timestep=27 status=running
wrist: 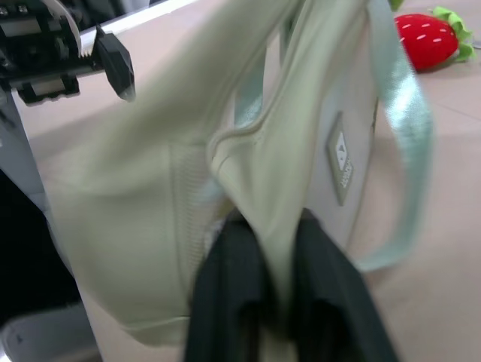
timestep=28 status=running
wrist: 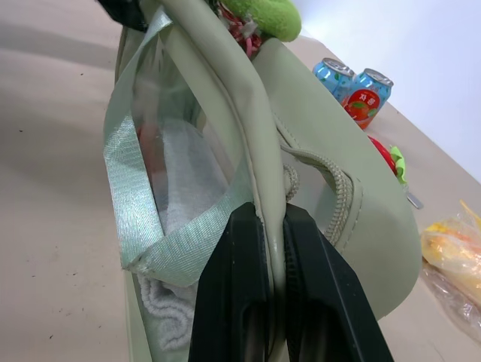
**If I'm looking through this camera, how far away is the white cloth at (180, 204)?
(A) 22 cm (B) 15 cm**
B

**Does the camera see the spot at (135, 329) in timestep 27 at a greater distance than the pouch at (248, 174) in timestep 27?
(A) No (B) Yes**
B

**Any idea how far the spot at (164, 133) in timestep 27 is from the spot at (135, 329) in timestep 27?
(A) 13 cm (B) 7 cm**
B

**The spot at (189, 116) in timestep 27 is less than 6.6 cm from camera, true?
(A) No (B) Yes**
A

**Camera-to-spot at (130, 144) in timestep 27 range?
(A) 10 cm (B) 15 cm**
A

